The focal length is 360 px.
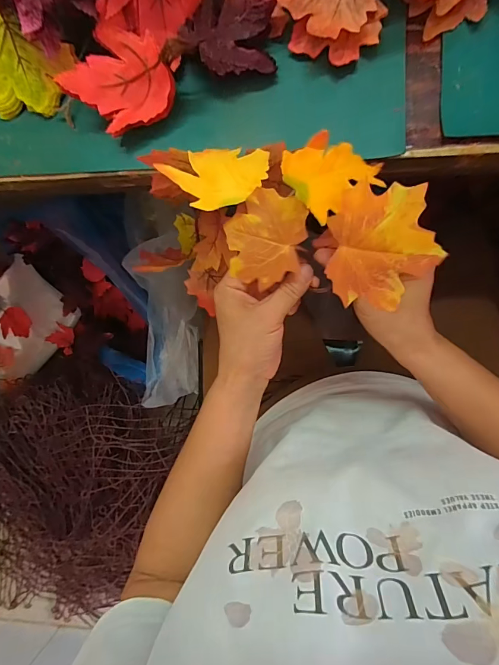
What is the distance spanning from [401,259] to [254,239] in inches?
4.36

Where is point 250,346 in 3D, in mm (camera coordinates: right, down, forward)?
(1, 11, 287)

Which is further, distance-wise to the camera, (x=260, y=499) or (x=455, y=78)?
(x=455, y=78)

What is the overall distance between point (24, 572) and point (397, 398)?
1249 mm

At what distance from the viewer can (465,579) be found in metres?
0.20

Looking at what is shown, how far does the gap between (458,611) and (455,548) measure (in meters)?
0.03

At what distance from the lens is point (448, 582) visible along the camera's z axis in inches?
7.79

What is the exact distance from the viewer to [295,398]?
1.461 feet

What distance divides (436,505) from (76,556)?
1131 millimetres

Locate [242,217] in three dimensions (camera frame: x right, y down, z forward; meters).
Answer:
(-0.005, -0.091, 0.287)

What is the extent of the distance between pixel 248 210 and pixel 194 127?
153mm

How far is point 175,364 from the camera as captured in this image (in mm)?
587

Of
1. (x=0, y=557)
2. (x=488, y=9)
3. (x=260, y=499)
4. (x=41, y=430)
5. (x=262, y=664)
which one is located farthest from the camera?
(x=0, y=557)

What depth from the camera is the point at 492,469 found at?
260 millimetres

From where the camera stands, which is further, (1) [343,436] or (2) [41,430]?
(2) [41,430]

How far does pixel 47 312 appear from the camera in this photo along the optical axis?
98.8 centimetres

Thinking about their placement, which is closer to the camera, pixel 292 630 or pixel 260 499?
pixel 292 630

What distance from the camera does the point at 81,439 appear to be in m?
0.95

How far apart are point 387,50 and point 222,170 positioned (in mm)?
195

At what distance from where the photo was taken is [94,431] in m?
0.91

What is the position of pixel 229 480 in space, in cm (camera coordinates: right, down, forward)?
(-1.7, 13.0, 32.0)

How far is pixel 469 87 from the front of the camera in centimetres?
32.6

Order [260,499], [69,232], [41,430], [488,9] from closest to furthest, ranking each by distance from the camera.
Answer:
[260,499] → [488,9] → [69,232] → [41,430]
